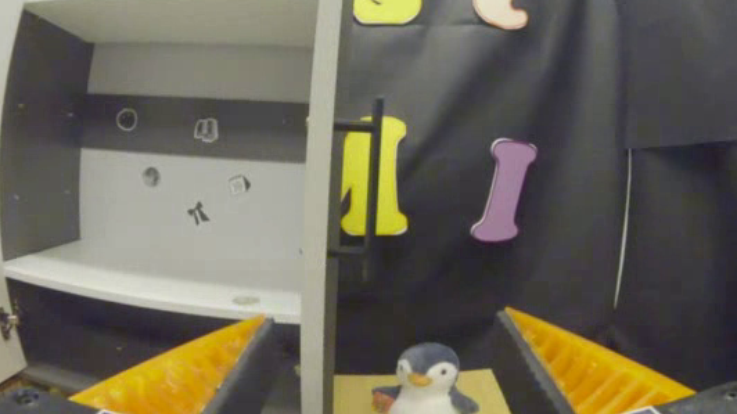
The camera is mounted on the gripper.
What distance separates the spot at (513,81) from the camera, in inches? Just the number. 40.8
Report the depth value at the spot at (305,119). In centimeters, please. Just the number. 79.0
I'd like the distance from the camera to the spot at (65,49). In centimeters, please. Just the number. 60.4
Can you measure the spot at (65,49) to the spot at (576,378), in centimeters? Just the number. 85.2
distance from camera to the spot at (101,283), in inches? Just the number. 22.7
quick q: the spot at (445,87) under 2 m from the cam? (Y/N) Y
